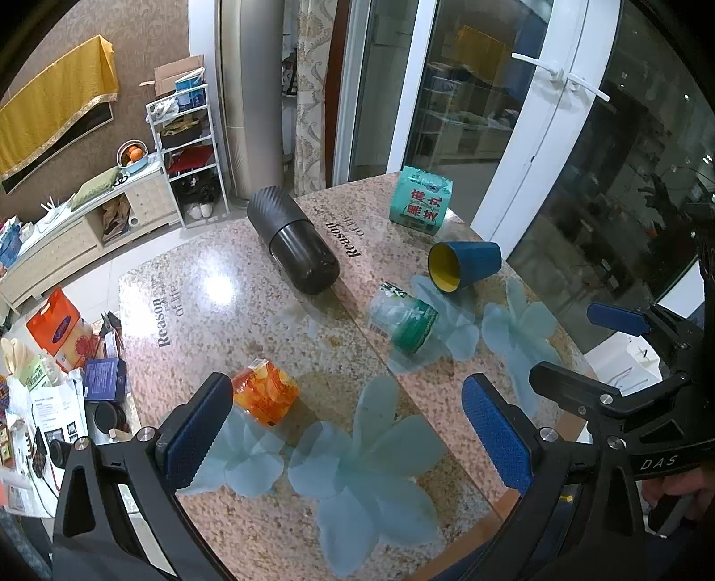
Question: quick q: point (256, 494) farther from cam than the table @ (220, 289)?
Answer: no

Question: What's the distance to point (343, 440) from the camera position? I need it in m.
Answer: 0.278m

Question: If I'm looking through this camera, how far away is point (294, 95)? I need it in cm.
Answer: 127.5cm

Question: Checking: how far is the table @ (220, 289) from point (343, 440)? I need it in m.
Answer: 0.267m

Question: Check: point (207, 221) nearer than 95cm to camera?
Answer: no

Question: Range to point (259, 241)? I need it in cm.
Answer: 42.9cm

